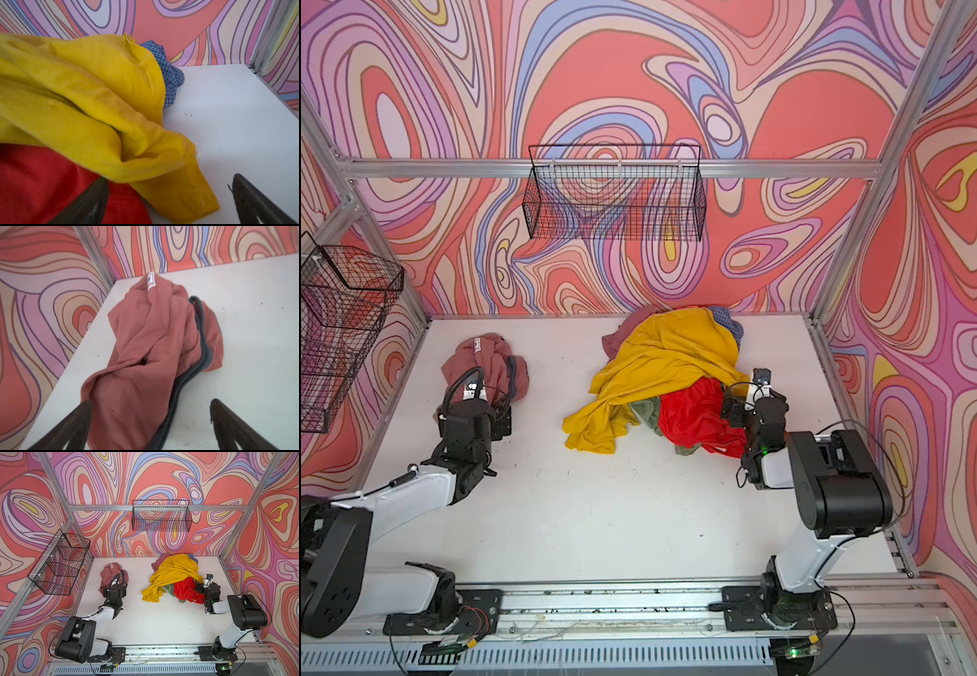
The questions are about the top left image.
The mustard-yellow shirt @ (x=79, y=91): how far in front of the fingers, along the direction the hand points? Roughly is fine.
3cm along the approach axis.
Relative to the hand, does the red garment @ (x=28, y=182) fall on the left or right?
Left, judging by the image.
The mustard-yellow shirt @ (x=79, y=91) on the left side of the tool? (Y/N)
Y
